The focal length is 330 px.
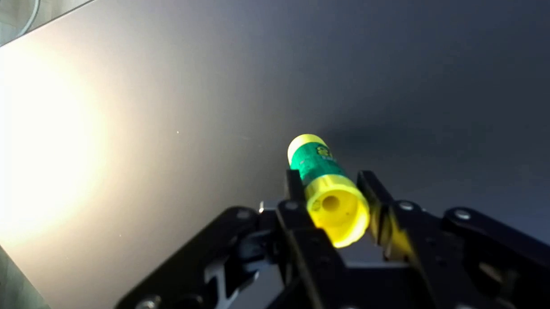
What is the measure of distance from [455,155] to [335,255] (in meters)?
0.237

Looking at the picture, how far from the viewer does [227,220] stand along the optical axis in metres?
0.115

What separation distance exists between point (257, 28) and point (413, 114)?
14.4cm

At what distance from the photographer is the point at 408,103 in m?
0.268

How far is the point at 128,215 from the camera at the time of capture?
304 mm

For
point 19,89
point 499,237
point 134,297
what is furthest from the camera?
point 19,89

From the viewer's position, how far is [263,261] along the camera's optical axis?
0.396 feet

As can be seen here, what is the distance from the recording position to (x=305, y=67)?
259 mm

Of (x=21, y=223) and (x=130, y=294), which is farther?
(x=21, y=223)

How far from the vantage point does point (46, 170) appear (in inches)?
11.38

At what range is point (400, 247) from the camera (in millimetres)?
111

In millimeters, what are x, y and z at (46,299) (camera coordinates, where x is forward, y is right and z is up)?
(338, -236, -150)

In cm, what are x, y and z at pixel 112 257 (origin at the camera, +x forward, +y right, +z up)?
(32.0, -15.9, -10.1)

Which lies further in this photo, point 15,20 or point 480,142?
point 15,20

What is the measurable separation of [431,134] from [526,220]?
0.422 feet

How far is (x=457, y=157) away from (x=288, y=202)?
217mm

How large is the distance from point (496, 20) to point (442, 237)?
224mm

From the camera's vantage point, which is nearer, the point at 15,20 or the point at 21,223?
the point at 21,223

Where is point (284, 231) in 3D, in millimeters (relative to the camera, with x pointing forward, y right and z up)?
(110, 3, -26)

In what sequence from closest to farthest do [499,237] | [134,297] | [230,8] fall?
[134,297]
[499,237]
[230,8]

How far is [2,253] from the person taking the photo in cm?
121.9

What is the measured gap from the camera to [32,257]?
320 mm

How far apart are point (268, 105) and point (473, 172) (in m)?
0.188
